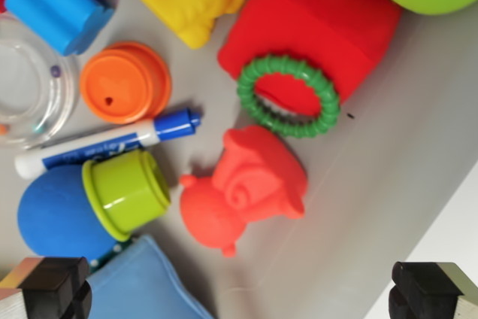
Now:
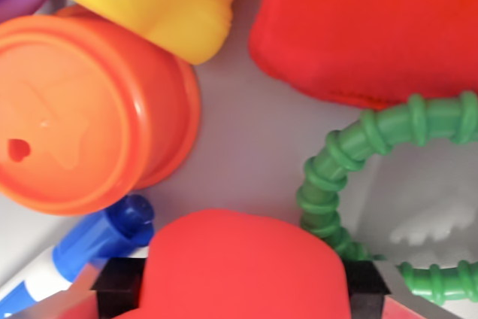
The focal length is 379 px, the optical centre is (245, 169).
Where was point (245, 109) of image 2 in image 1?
[277, 108]
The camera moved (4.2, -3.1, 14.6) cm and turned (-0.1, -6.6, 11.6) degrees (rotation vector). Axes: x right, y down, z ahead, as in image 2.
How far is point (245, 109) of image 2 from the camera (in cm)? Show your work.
Match in image 1: (277, 108)
Lens distortion: small
Without the rotation = (277, 108) rotated by (0.1, 6.6, -11.6) degrees = (308, 97)
Shift in x = 308 − 245 = 63 px
Pixels from centre = 308 − 245 = 63 px
Depth = (focal length × move right − pixels from centre × move ahead) / shift = (379 × 4.2 − 63 × 14.6) / 63 = (1591.8 − 919.8) / 63 = 672 / 63 = 10.7 cm
